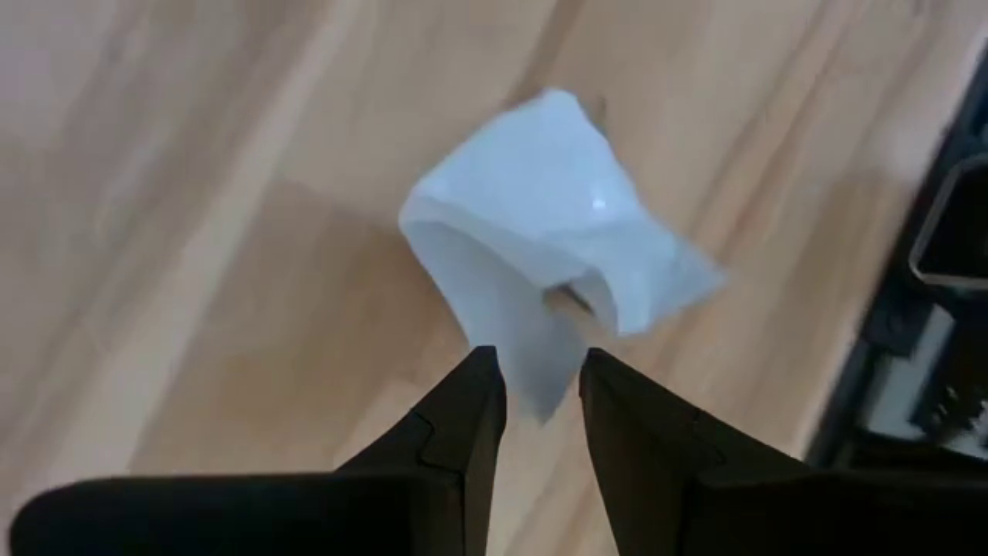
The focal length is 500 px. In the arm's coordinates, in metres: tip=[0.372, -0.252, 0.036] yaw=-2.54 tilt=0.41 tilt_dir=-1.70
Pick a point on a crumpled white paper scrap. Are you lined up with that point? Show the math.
Crumpled white paper scrap: pixel (541, 255)
Where the gripper would land: (506, 348)
Error right in the picture ≈ 0.008 m
Error up in the picture ≈ 0.025 m
Picture right, in the arm's axes = (cos(yaw), sin(yaw)) = (cos(-2.54), sin(-2.54)) = (-0.824, -0.566)
Picture up, in the arm's axes = (-sin(yaw), cos(yaw)) = (0.566, -0.824)
Move = error right · picture right + error up · picture up = 0.008 · (-0.824, -0.566) + 0.025 · (0.566, -0.824) = (0.008, -0.025) m
New position = tip + move = (0.372, -0.252) + (0.008, -0.025) = (0.380, -0.277) m
Distance to move = √(0.008² + (-0.025)²) = 0.026 m
Lined up (within 0.02 m)? 0.026 ≥ 0.02, so no
